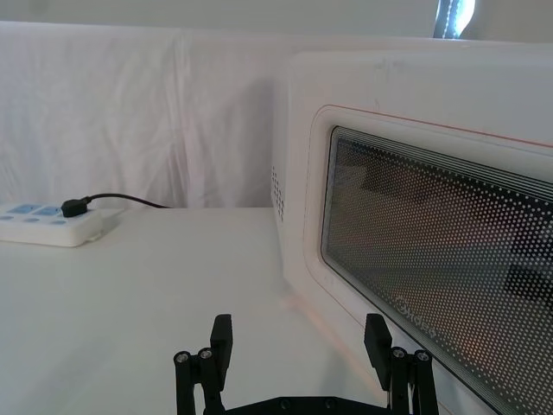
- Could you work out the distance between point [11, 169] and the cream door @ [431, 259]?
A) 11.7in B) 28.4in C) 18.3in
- B)
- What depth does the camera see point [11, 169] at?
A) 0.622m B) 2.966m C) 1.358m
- A)
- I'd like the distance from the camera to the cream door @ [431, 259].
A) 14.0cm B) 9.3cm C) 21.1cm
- C)
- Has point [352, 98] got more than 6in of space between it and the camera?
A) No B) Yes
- B)
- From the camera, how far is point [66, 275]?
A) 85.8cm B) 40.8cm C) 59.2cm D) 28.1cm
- B)
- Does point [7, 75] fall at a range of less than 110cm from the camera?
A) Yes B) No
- A)
